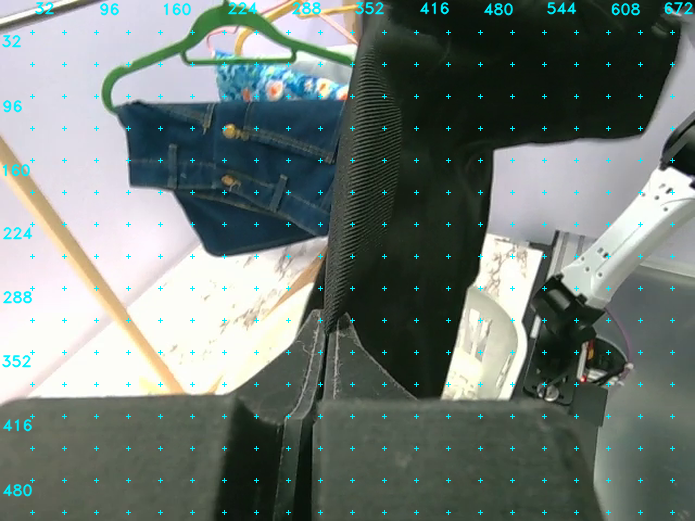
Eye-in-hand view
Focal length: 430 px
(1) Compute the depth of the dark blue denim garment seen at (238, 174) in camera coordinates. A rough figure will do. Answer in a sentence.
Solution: The camera is 63 centimeters from the dark blue denim garment seen at (238, 174).
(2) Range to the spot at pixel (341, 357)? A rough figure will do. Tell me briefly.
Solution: Around 10 centimeters.
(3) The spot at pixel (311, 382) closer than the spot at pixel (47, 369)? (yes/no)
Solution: Yes
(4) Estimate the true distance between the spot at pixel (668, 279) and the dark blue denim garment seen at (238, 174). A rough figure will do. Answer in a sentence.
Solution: They're about 79 centimeters apart.
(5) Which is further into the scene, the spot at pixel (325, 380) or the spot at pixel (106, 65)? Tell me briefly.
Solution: Probably the spot at pixel (106, 65).
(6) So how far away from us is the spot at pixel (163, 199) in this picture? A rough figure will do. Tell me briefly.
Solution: About 90 centimeters.
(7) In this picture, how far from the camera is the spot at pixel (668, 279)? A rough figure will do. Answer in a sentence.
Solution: The depth is 78 centimeters.
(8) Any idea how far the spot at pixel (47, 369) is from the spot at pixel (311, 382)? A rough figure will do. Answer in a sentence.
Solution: My estimate is 89 centimeters.
